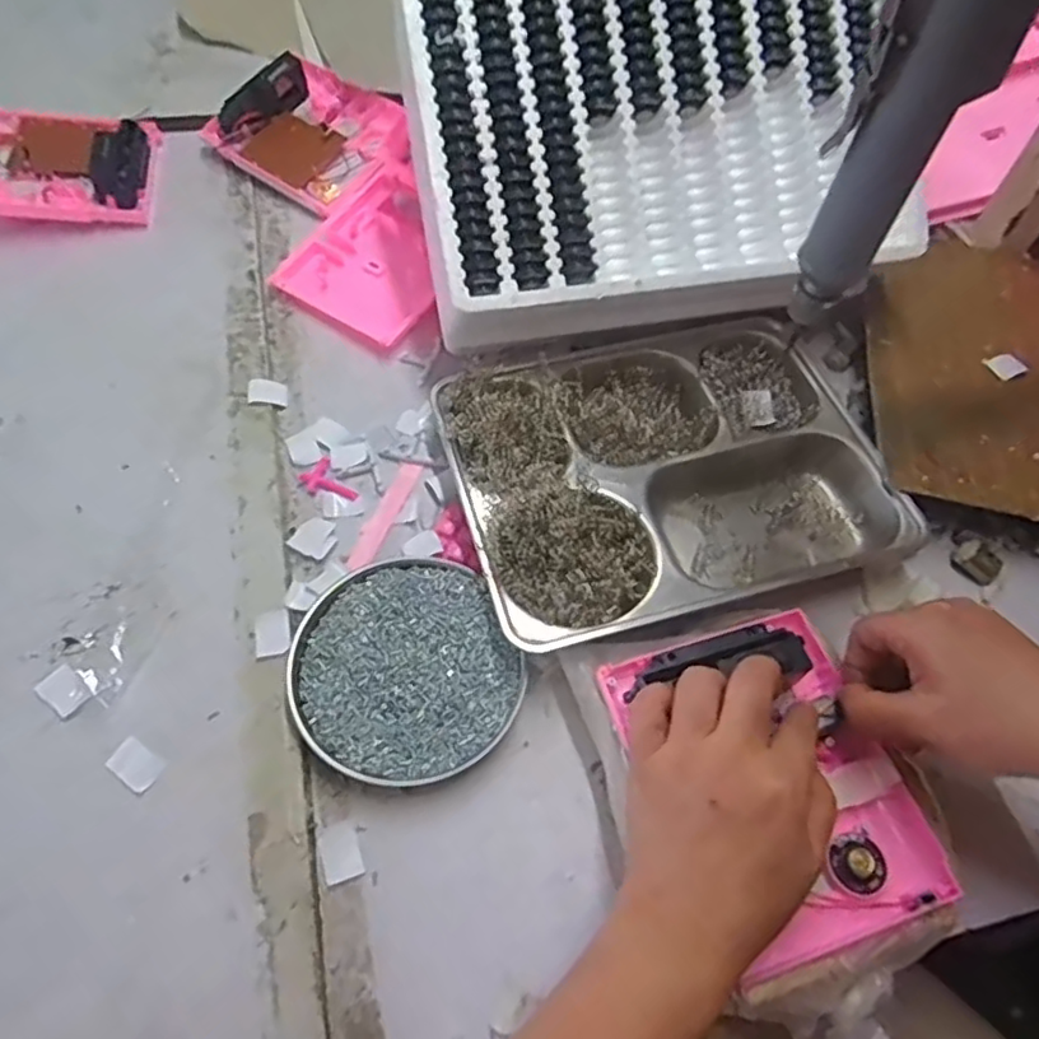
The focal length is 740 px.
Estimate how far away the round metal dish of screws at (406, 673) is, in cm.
44.4
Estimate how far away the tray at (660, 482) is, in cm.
50.5
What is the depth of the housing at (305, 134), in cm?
68.0
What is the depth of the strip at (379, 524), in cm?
51.1
